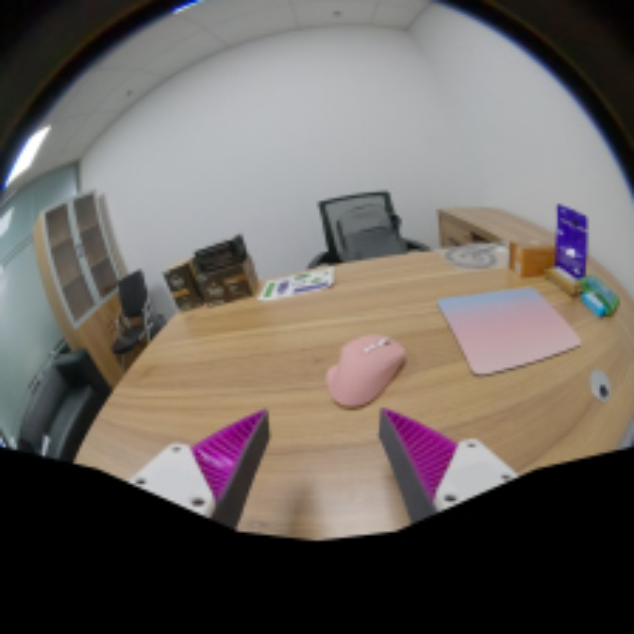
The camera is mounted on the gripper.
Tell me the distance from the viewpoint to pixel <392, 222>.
about 1.21 m
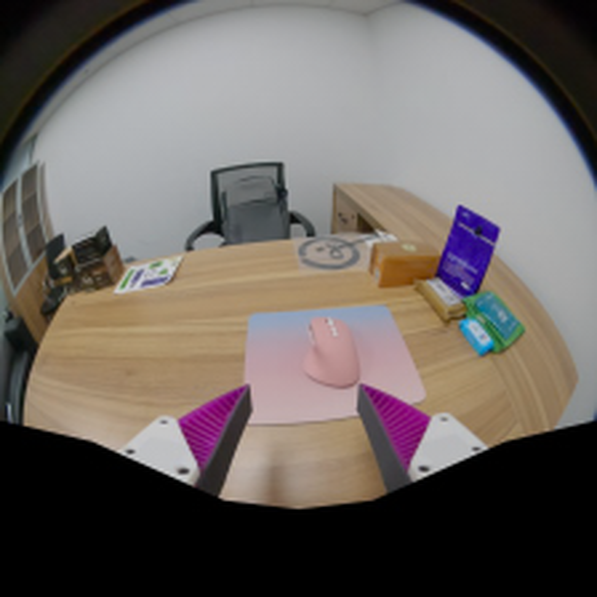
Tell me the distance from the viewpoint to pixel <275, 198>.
about 1.12 m
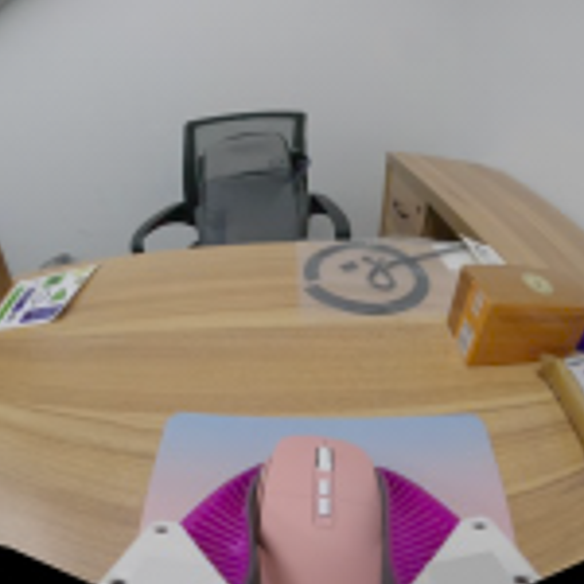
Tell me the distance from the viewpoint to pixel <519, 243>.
about 0.53 m
